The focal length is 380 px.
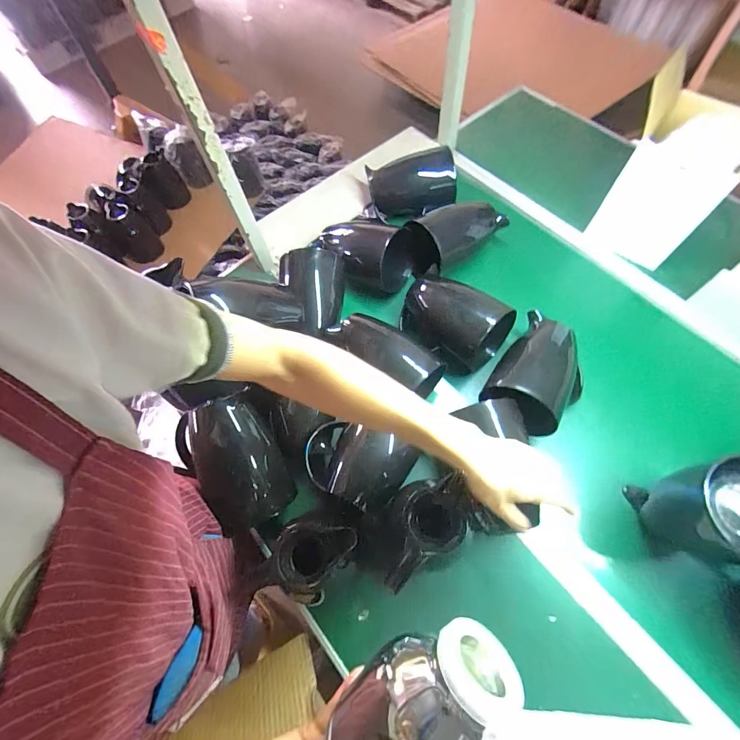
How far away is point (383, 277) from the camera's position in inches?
31.67

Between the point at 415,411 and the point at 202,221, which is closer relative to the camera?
the point at 415,411

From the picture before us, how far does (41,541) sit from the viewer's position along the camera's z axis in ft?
0.654

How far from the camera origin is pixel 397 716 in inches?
9.88

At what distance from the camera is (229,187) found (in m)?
0.669

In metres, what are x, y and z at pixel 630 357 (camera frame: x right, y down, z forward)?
(0.530, -0.026, 0.774)

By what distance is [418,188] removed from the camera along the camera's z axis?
86.6cm

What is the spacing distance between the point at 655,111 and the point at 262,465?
889 millimetres

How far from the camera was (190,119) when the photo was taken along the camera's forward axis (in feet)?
1.847

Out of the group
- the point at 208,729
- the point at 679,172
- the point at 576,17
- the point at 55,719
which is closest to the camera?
the point at 55,719

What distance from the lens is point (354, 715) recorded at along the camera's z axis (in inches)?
10.73

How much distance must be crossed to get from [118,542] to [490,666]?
256 millimetres

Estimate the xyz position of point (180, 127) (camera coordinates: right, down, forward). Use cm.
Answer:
(-70.0, -89.4, 140.7)

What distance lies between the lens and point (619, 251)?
0.781 metres

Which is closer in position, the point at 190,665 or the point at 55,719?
the point at 55,719

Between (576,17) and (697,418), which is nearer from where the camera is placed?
(697,418)

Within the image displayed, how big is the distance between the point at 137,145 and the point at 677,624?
217.5cm

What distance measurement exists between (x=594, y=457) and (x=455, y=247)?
1.779 ft

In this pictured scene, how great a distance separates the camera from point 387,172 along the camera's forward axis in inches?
34.22

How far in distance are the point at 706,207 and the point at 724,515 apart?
1.752 ft

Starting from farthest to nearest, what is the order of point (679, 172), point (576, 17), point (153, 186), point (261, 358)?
point (576, 17) → point (153, 186) → point (679, 172) → point (261, 358)

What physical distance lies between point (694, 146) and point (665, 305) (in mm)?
274

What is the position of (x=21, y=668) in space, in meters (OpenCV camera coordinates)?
(-0.173, 0.148, 0.189)
